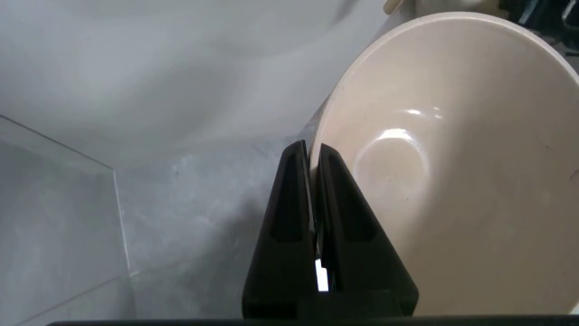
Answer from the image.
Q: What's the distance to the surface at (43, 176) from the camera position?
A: 382mm.
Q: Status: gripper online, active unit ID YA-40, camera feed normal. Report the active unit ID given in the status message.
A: YA-40
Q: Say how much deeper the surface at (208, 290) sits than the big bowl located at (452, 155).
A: 488mm.
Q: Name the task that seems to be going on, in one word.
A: Grasping
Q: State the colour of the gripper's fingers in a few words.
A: Black
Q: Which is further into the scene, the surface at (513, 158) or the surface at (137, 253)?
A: The surface at (137, 253).
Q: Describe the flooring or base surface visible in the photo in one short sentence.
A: It is a grey tiled surface with thin lines between the tiles.
